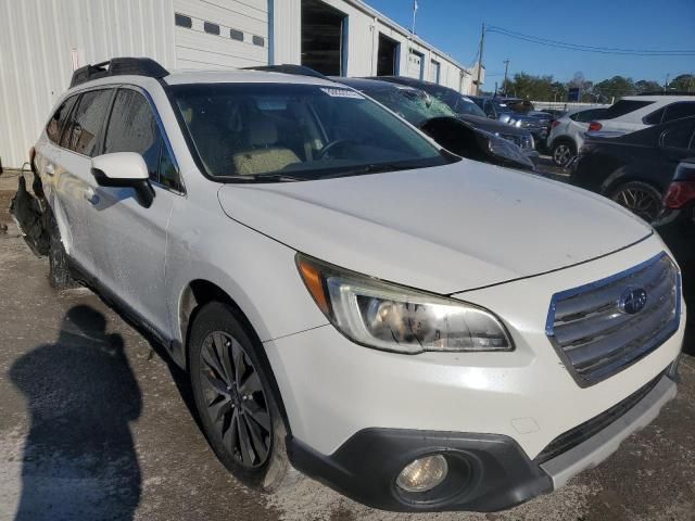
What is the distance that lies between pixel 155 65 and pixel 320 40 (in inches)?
734

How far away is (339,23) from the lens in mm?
17922

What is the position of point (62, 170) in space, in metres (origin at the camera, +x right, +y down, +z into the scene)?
(-1.89, -0.60, 3.61)

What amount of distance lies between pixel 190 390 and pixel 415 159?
177 centimetres

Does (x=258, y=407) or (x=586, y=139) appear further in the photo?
(x=586, y=139)

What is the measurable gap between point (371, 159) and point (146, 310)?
1394 mm

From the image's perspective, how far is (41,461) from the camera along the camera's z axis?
7.80 ft

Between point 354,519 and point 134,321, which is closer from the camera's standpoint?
point 354,519

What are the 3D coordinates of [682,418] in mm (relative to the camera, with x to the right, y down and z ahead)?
(1742, 822, 2826)

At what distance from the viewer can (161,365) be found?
128 inches

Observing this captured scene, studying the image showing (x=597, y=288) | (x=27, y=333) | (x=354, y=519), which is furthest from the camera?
(x=27, y=333)

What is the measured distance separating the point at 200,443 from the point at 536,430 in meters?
1.60

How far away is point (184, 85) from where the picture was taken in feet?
9.25

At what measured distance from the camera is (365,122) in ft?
10.6

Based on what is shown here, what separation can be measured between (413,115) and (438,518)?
5801mm

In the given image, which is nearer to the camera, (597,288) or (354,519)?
(597,288)

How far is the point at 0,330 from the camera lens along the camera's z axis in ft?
11.9

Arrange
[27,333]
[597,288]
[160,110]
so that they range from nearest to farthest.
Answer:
[597,288]
[160,110]
[27,333]

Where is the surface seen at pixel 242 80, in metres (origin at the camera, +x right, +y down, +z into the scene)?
(-0.59, -1.01, 3.04)

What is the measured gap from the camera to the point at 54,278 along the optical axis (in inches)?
172

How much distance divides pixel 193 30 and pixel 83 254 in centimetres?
855

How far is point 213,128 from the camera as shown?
262 centimetres

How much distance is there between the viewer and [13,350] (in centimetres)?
339
